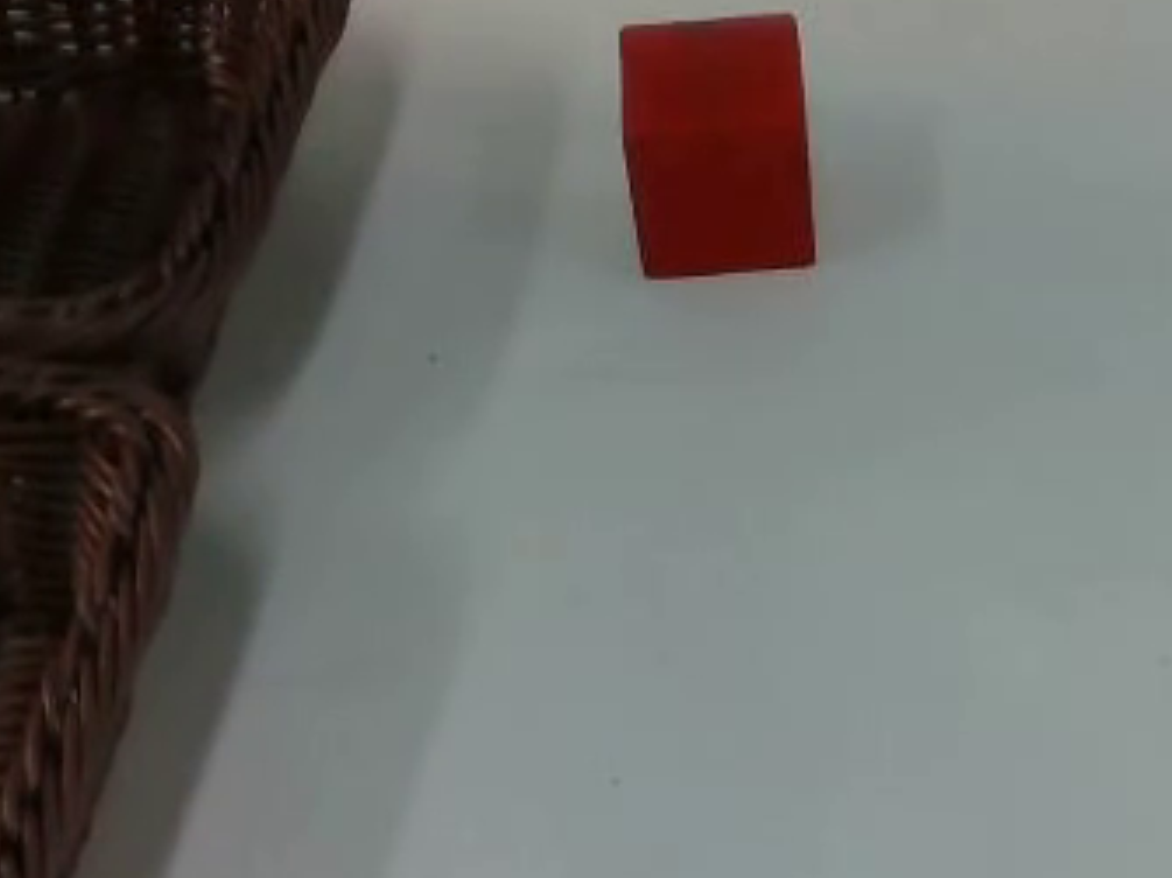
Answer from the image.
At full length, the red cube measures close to 0.066 m.
